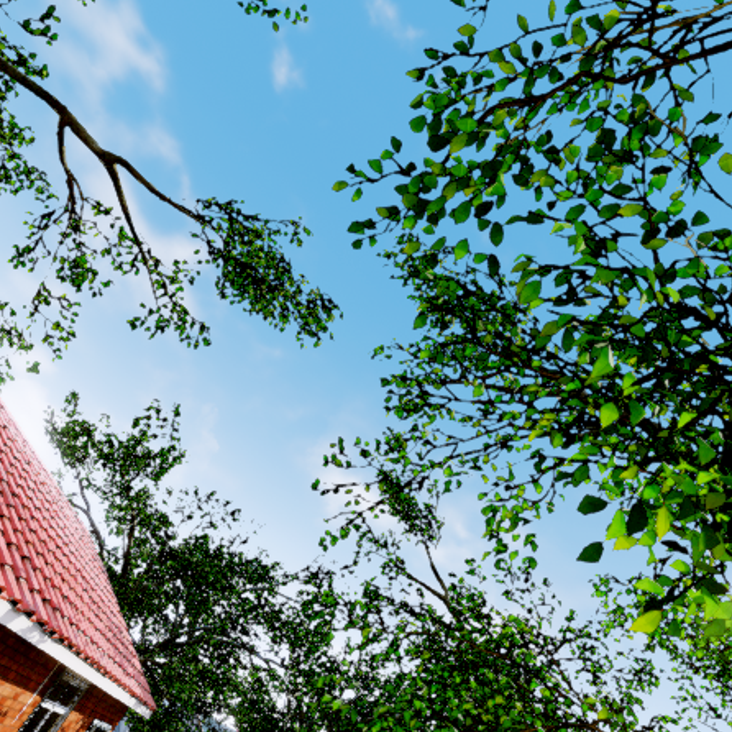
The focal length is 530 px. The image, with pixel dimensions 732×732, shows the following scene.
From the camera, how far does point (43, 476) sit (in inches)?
492

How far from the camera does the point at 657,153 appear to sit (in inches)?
134

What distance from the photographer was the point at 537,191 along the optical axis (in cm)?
508

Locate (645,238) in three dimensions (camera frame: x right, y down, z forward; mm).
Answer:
(1694, -774, 3380)

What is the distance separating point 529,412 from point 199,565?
20365mm

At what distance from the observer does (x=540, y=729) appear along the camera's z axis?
222 inches

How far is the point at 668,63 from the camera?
319cm

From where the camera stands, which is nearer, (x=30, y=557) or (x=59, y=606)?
(x=30, y=557)

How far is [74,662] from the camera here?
8754mm

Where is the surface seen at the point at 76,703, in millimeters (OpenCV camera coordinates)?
(-6497, 7543, 11073)

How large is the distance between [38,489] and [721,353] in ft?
41.3

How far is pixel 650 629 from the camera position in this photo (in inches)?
88.0

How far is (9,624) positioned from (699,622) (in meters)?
9.79

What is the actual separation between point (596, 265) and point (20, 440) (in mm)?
13543

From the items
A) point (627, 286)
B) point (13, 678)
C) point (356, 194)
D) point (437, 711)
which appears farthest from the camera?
point (13, 678)

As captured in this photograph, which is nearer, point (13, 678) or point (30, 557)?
point (30, 557)

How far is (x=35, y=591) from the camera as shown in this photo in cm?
733

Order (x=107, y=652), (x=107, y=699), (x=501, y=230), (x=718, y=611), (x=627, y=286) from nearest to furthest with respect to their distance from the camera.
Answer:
(x=718, y=611)
(x=501, y=230)
(x=627, y=286)
(x=107, y=652)
(x=107, y=699)

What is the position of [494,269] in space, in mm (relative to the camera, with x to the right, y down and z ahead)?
(830, -627, 3547)

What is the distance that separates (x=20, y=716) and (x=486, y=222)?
1173 centimetres

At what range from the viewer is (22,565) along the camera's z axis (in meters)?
7.08

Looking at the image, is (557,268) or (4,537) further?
(4,537)

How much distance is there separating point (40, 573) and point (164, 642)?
82.4ft
